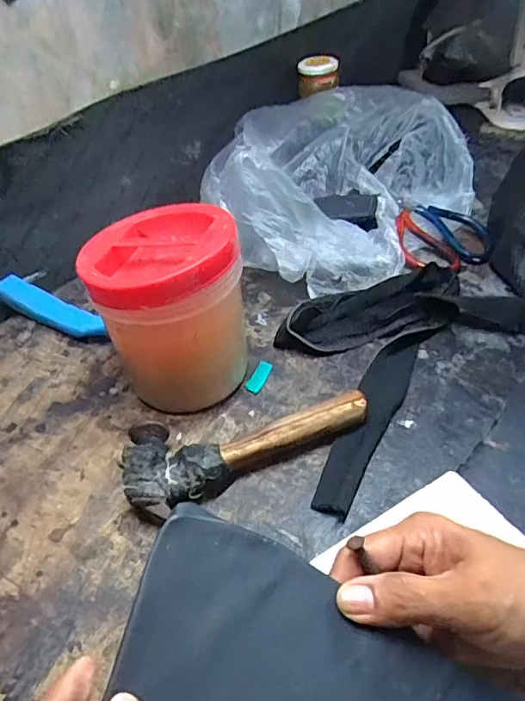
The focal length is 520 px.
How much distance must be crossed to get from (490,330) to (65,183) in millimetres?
482

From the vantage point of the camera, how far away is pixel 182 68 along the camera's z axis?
657mm

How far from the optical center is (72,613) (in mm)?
333

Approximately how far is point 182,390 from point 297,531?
159 millimetres

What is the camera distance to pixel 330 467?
39.1 centimetres

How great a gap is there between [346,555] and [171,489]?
0.16 m

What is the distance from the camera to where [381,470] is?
0.39m

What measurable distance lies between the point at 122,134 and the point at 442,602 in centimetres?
59.7

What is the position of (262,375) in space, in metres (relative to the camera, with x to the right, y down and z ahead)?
(0.000, 0.023, 0.471)

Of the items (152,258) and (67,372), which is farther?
(67,372)

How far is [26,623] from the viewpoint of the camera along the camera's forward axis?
331 millimetres

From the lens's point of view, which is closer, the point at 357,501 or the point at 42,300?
the point at 357,501

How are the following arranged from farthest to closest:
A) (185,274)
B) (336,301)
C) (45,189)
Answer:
(45,189) > (336,301) > (185,274)

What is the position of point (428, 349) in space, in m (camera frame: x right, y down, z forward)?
(0.153, -0.001, 0.477)

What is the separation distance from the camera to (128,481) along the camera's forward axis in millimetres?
366

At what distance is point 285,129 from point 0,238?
0.38 metres

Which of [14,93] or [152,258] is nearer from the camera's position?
[152,258]

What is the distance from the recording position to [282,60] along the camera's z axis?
748 mm

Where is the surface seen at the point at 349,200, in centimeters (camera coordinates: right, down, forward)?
(10.4, -17.9, 61.5)

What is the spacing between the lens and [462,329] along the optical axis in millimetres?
488

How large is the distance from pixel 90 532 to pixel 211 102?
0.55 metres

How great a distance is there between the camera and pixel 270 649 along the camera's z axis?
21.8 cm

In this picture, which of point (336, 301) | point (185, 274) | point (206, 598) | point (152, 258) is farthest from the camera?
point (336, 301)
